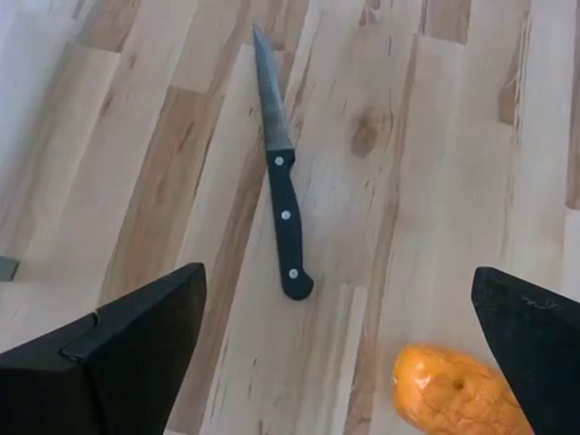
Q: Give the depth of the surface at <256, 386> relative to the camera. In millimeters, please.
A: The surface at <256, 386> sits about 249 mm away.
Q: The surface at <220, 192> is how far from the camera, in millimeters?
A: Looks like 280 mm.
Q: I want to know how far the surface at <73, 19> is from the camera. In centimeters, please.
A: The surface at <73, 19> sits about 31.4 cm away.
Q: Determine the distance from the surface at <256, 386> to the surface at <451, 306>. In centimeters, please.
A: Around 14.0 cm, point to point.
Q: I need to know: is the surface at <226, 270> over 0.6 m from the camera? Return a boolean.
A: False
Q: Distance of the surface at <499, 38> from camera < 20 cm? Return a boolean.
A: False
